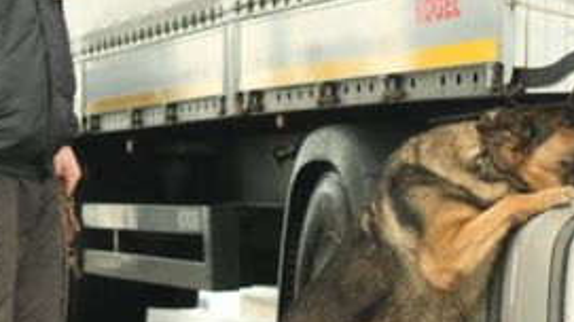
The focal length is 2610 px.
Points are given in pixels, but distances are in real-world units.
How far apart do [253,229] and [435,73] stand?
340 cm

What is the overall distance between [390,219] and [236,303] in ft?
41.3

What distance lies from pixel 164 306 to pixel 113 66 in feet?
6.03

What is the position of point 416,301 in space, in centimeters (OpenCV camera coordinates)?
(37, 41, 756)

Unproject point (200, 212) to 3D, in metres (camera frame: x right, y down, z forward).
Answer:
(-0.37, 0.22, 11.10)

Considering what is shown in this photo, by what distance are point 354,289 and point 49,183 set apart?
123 cm

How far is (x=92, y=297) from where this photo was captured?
1337cm

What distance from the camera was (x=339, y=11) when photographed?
8765mm

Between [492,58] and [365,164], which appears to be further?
[365,164]

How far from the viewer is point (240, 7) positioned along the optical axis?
10066 mm

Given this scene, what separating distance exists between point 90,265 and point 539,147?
238 inches

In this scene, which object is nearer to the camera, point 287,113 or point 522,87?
point 522,87

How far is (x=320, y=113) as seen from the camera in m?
9.42

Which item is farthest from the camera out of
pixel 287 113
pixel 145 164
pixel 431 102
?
pixel 145 164

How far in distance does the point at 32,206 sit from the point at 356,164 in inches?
83.9

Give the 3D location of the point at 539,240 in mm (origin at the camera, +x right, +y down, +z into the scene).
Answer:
(666, 210, 6898)

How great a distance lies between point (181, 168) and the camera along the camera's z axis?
12.4m

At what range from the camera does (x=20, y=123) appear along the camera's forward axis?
6.57 metres

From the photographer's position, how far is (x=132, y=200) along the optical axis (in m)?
13.2

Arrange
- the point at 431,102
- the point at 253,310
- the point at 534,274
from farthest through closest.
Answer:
the point at 253,310, the point at 431,102, the point at 534,274

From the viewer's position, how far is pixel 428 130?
311 inches

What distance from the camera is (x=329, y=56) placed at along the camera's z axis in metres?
8.88
